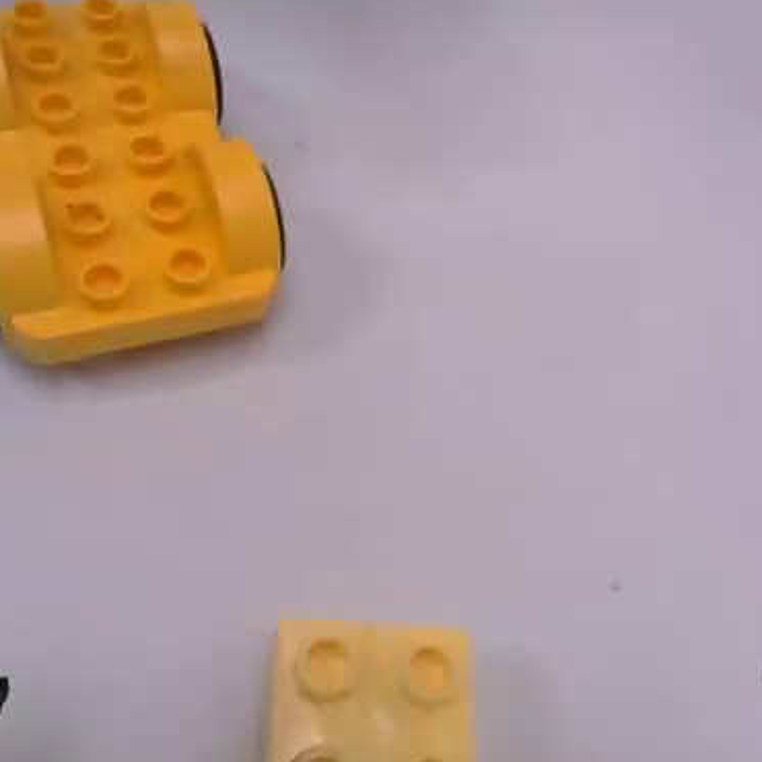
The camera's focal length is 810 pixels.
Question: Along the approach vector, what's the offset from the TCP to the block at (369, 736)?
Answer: 0.5 in

